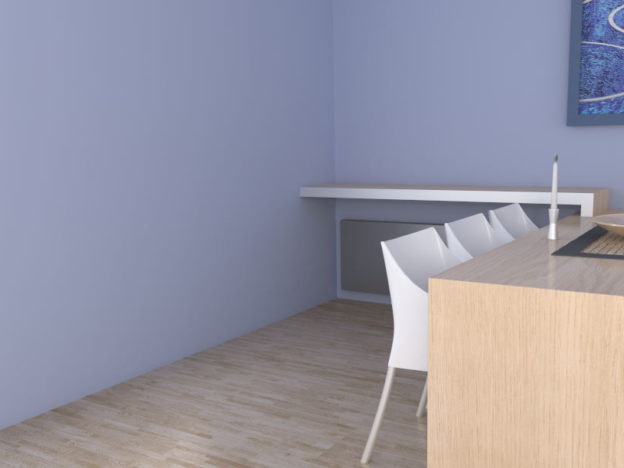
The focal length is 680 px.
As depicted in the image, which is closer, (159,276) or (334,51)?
(159,276)

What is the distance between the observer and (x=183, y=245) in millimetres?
3584

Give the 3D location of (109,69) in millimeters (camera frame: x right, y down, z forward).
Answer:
(-924, -749, 3119)

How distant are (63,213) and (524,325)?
201cm

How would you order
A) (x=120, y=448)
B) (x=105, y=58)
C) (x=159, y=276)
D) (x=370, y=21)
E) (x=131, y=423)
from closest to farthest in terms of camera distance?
(x=120, y=448)
(x=131, y=423)
(x=105, y=58)
(x=159, y=276)
(x=370, y=21)

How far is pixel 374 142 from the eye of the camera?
15.3ft

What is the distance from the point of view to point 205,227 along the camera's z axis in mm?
3726

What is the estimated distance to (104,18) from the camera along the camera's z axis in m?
3.08

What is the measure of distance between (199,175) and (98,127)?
0.70 metres

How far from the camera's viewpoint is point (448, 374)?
203 centimetres

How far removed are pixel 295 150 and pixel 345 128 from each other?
1.75ft

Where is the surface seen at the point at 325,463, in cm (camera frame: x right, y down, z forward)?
(5, 81, 238)

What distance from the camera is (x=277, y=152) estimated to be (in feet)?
14.0

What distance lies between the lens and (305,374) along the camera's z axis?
332 cm

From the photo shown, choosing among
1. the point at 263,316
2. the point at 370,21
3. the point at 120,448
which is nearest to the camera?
the point at 120,448

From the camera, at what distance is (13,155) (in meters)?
2.74

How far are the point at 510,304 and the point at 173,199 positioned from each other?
6.83 feet

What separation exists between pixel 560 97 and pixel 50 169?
111 inches

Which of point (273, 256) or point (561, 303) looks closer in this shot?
point (561, 303)

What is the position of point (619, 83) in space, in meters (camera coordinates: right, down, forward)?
(1.69, -0.83, 3.74)

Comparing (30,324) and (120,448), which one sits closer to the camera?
(120,448)

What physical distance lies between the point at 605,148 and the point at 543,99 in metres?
0.45

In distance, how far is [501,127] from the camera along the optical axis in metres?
4.19
